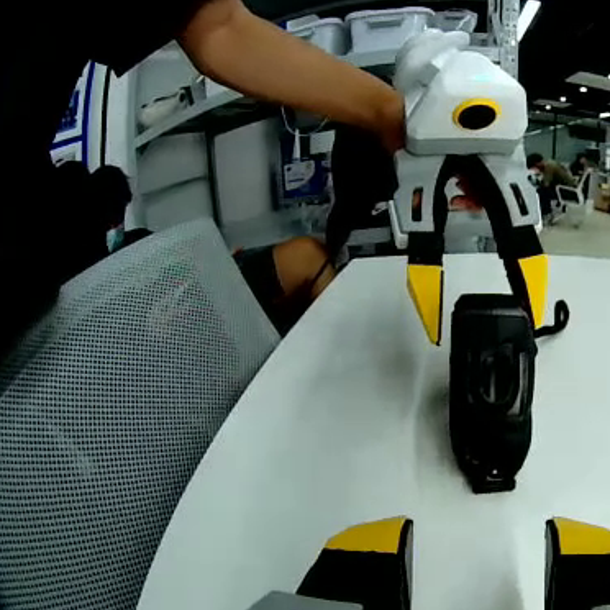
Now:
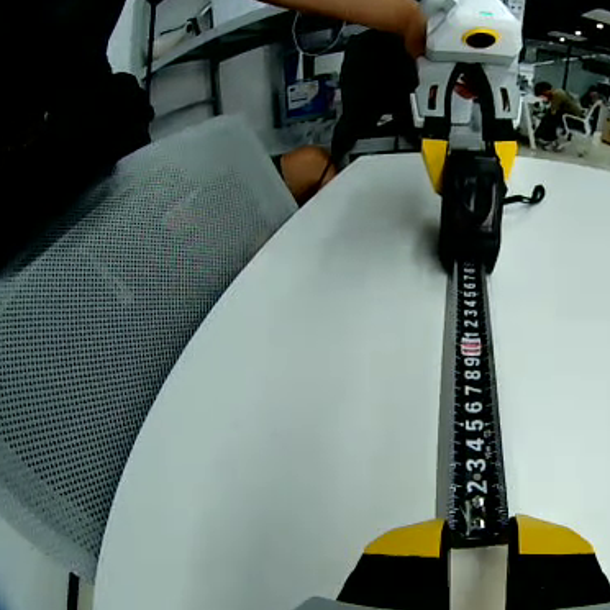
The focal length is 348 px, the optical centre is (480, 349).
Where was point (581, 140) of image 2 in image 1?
[575, 210]
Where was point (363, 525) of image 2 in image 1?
out of view
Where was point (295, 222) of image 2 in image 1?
[280, 359]
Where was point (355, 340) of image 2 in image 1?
hidden
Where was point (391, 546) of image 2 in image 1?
on the gripper
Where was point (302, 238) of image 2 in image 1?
[287, 389]
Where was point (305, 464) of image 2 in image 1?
out of view
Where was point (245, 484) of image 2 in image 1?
out of view
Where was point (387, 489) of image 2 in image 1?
out of view
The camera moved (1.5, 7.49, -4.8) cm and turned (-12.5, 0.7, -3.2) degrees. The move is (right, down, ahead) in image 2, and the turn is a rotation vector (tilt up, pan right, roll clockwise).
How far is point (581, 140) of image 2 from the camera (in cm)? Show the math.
Same point in image 1: (575, 210)
Lens distortion: too large to triangulate
Depth by eye ~ 322.3 cm
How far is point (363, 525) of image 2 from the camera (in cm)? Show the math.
Same point in image 1: out of view, so can't triangulate
Depth by eye ~ 12.2 cm
